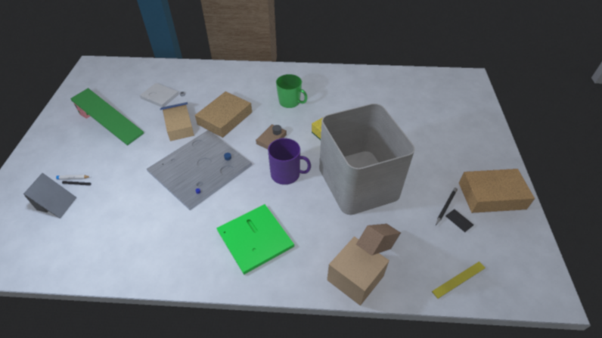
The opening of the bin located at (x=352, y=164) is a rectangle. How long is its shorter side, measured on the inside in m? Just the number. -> 0.17
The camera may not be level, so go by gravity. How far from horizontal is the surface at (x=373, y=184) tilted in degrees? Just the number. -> 90
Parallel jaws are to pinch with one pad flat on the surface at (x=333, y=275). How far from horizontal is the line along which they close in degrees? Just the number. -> 0
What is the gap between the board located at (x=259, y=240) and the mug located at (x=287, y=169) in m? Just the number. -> 0.08
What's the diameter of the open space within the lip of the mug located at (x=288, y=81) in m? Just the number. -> 0.08
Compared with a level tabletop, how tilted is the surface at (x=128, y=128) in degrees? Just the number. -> 15
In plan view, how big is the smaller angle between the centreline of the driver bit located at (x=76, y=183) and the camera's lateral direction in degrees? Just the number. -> 4
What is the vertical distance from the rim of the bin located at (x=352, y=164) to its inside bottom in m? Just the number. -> 0.17
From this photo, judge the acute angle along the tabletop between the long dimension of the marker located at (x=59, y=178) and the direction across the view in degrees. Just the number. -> 2
